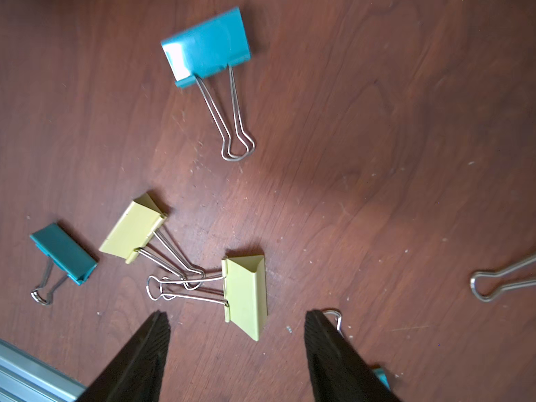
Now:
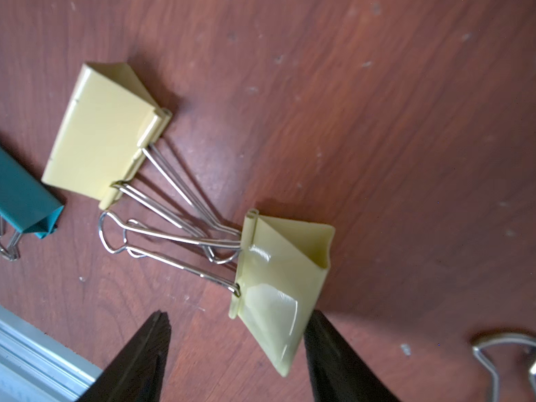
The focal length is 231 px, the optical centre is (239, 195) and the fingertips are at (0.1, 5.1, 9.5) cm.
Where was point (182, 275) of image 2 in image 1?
[169, 300]
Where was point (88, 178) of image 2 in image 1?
[122, 247]
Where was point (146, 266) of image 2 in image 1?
[146, 297]
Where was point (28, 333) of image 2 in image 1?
[38, 371]
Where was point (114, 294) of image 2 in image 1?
[122, 322]
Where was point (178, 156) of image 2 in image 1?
[169, 233]
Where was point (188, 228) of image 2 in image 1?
[174, 271]
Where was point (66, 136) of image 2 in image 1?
[118, 229]
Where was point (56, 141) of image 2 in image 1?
[112, 231]
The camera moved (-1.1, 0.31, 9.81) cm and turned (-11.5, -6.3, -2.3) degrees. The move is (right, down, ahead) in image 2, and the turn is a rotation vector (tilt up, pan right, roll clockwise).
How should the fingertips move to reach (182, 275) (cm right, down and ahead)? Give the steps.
Match in image 1: (169, 300)
Lens distortion: small, but non-square pixels can throw off triangulation
Depth by eye ≈ 11.5 cm
Right of the camera ≈ -2.8 cm
Down from the camera ≈ 3.7 cm
From the fingertips = (right, down, depth) − fingertips = (-2.8, 3.7, 11.5) − (0.1, 5.1, 9.5) = (-2.9, -1.4, 2.0) cm
Between the fingers? no
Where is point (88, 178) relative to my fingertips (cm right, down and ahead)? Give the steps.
Match in image 1: (122, 247)
Lens distortion: small
Without the rotation = (122, 247) rotated by (11.5, 6.3, 2.3) degrees = (154, 195)
Disparity in x = 154 − 88 = 66 px
Pixels from centre = 154 − 239 = -85 px
Depth = (focal length × move right − pixels from centre × move ahead) / disparity = (231 × (-1.1) − (-85) × 9.81) / 66 = (-254.1 − (-833.85)) / 66 = 579.75 / 66 = 8.8 cm
Right of the camera = (x − centre x) × depth / focal length = (88 − 239) × 8.8 / 231 = -5.8 cm
Down from the camera = (y − centre y) × depth / focal length = (178 − 195) × 8.8 / 231 = -0.6 cm
From the fingertips = (right, down, depth) − fingertips = (-5.8, -0.6, 8.8) − (0.1, 5.1, 9.5) = (-5.9, -5.7, -0.7) cm
Between the fingers? no
